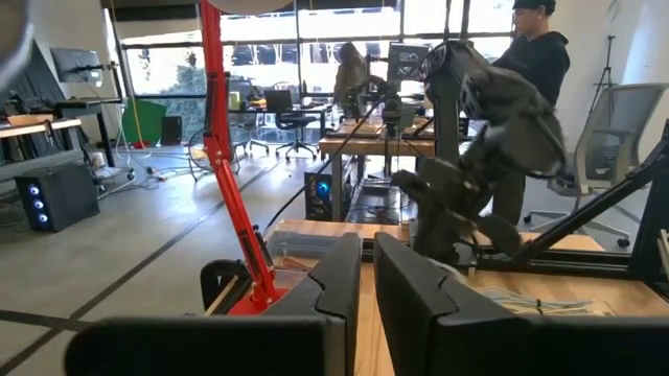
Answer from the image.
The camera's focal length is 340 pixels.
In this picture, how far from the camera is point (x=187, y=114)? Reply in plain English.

Looks like 15.8 feet.

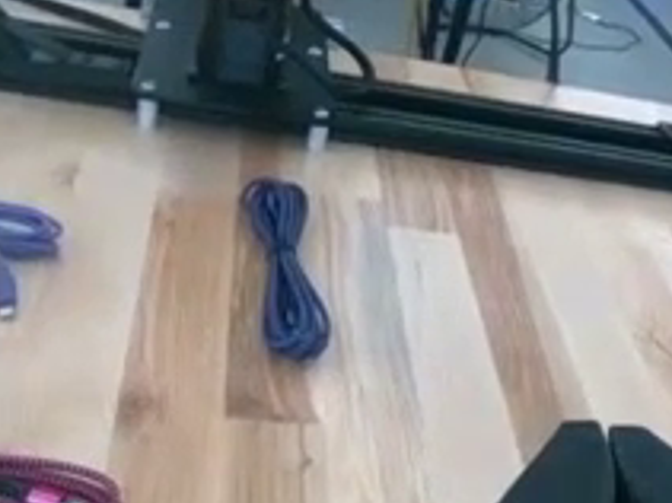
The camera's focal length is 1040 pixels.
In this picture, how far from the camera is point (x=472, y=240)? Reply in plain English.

Looks like 2.0 feet.

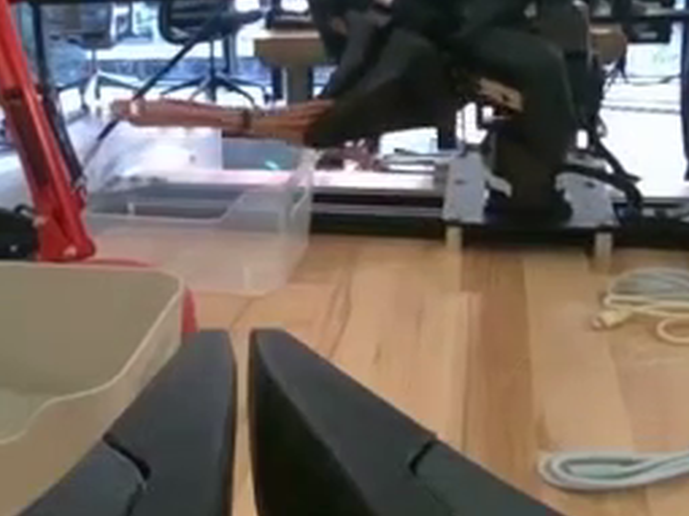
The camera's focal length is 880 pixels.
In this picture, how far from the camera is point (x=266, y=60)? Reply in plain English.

Looks like 6.6 feet.

